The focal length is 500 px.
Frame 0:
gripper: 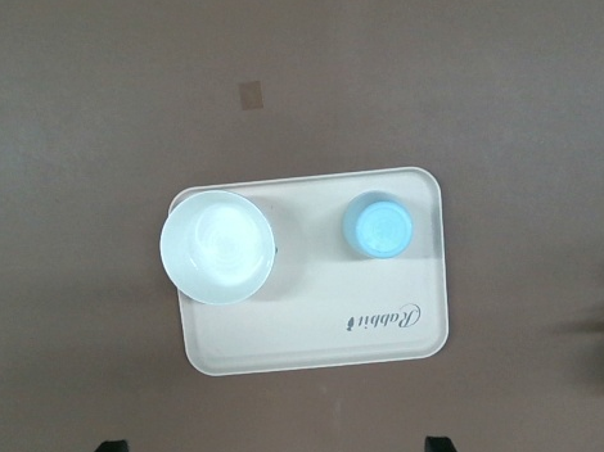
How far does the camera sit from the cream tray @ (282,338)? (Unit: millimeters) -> 580 mm
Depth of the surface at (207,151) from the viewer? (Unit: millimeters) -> 572 mm
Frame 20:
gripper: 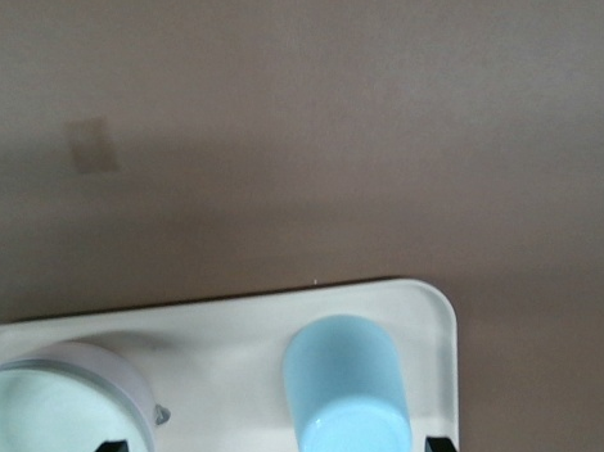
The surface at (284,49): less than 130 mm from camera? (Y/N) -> N
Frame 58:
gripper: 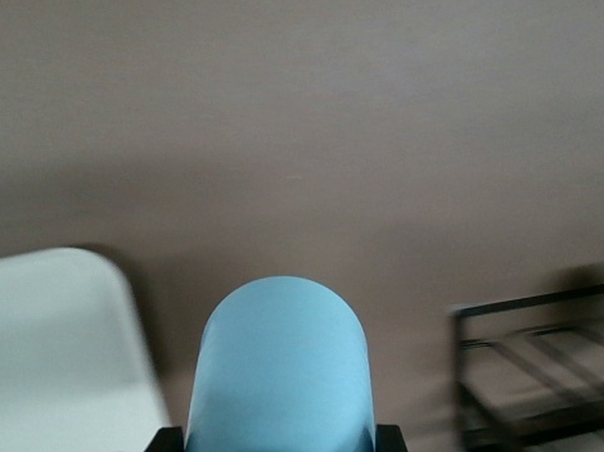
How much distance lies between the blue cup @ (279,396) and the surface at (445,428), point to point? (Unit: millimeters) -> 306 mm
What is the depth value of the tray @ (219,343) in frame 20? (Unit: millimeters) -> 318 mm
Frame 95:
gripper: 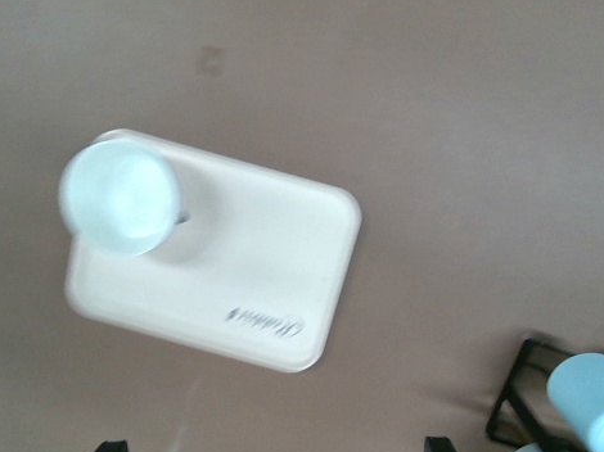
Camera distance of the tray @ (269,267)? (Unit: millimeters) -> 571 mm
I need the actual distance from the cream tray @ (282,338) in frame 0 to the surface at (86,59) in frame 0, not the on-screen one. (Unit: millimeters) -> 385 mm
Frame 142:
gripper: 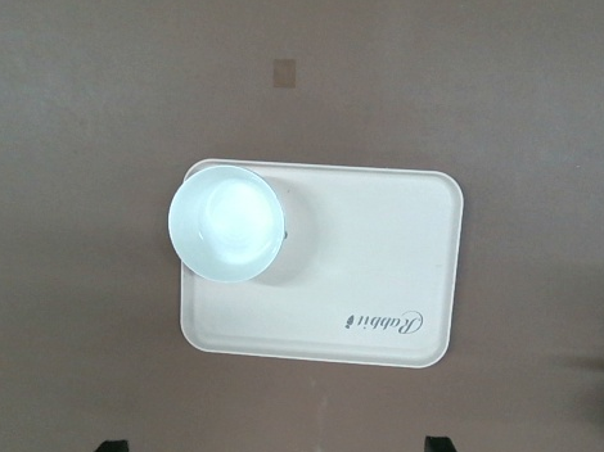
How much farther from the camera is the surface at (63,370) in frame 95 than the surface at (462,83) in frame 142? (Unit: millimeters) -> 80 mm
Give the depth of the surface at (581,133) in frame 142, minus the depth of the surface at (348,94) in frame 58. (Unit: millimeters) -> 192 mm
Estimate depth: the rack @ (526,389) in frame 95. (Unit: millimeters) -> 565 mm
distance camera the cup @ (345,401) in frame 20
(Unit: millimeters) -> 242 mm
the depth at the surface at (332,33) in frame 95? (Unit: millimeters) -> 536 mm
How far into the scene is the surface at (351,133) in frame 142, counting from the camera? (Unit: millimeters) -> 546 mm
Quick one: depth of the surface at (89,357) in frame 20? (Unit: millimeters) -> 282 mm
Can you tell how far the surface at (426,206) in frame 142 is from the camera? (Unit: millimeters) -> 543 mm
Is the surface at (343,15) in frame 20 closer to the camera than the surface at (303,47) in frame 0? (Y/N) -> Y
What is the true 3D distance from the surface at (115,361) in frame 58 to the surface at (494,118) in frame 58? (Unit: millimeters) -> 314 mm
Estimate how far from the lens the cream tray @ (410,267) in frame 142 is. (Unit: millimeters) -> 551 mm
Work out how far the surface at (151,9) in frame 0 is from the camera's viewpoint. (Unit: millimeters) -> 565 mm
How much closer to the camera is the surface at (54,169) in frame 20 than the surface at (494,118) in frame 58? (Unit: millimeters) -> 58 mm
